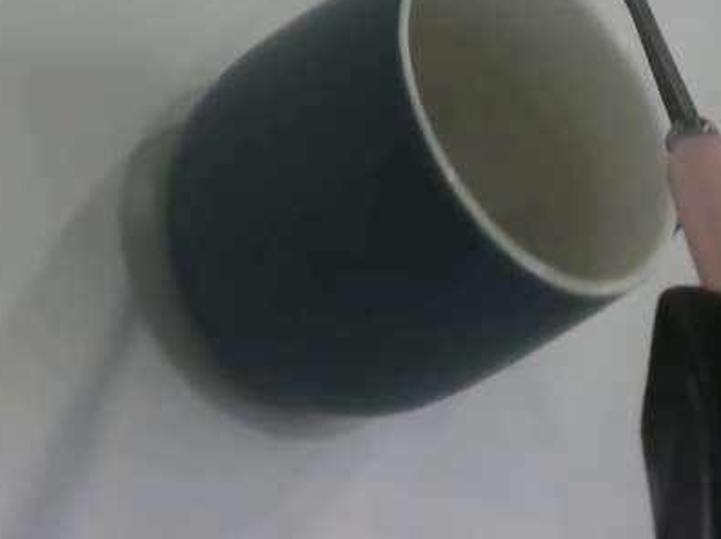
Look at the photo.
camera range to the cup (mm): 201
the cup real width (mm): 113
